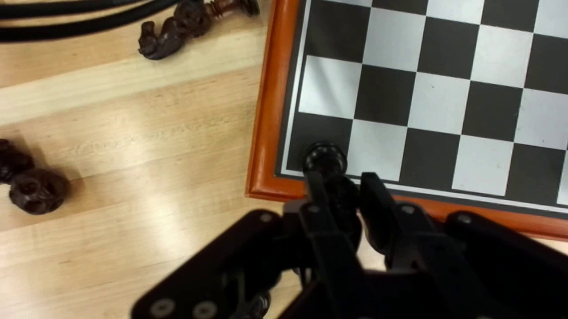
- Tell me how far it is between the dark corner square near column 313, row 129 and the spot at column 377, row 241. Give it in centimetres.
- 11.1 centimetres
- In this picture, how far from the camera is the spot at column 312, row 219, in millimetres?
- 119 millimetres
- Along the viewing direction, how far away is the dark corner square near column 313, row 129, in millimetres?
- 233 millimetres
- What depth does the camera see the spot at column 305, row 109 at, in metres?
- 0.232 metres
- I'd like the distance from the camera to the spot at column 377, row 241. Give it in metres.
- 0.141 metres
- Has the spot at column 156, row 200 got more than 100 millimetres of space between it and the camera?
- Yep
